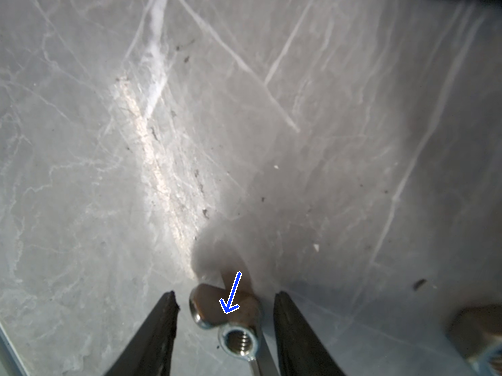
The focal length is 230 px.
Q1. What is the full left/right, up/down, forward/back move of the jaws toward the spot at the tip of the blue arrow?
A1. 0.001m right, then 0.003m down, then 0.001m back.

